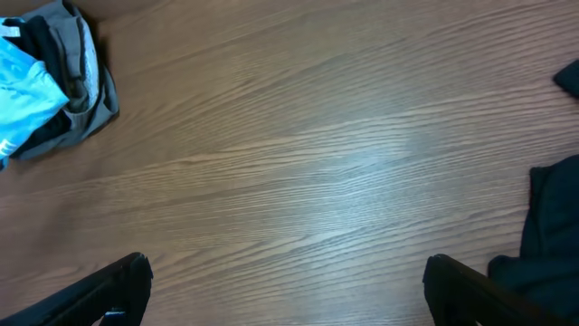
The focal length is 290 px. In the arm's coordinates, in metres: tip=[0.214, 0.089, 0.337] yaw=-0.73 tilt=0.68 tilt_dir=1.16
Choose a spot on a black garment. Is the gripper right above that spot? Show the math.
Black garment: at (539, 274)
Going straight down, the gripper lands at: (347, 235)
Gap right in the picture ≈ 0.223 m
Gap up in the picture ≈ -0.042 m
Picture right, in the arm's axes = (cos(yaw), sin(yaw)) = (cos(-0.73), sin(-0.73)) = (0.745, -0.667)
Picture up, in the arm's axes = (-sin(yaw), cos(yaw)) = (0.667, 0.745)
Move = gap right * picture right + gap up * picture up = 0.223 * (0.745, -0.667) + (-0.042) * (0.667, 0.745) = (0.138, -0.180) m
Target = tip + move = (0.214, 0.089) + (0.138, -0.180) = (0.352, -0.091) m
Length of the move = sqrt(0.138^2 + (-0.180)^2) = 0.227 m
Lined up (within 0.02 m)? 0.227 >= 0.02, so no
